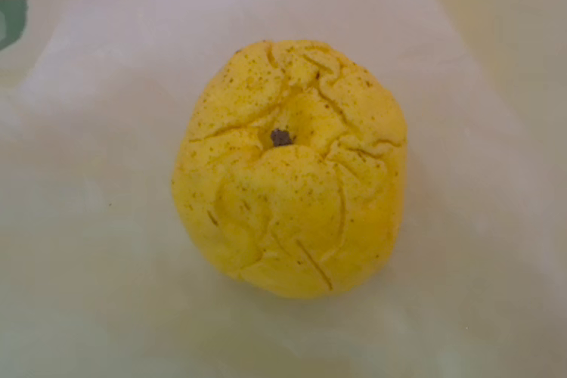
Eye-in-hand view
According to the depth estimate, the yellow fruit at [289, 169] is 13.2 centimetres from the camera.
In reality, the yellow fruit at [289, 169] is 6.5 centimetres wide.
